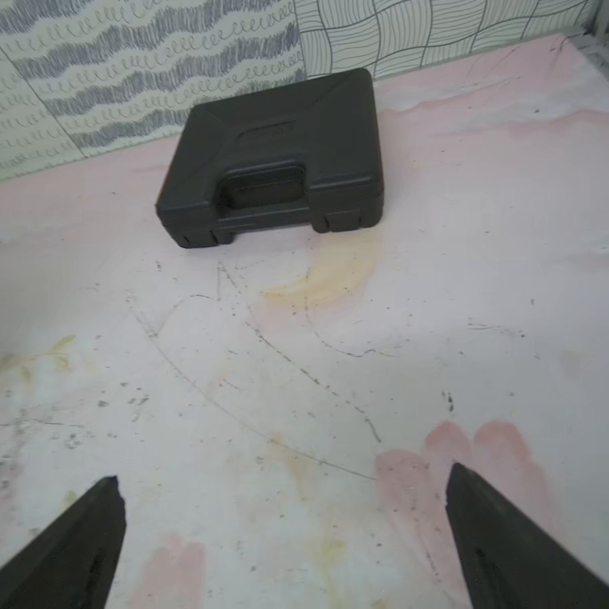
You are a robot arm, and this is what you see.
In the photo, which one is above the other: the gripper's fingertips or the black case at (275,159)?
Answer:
the black case at (275,159)
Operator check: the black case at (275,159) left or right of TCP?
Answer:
left
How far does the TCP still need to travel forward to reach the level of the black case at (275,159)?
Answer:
roughly 12.0 inches
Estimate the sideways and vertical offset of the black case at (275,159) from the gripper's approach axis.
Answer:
left 0.4 inches; up 2.1 inches
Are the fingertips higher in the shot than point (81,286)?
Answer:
no
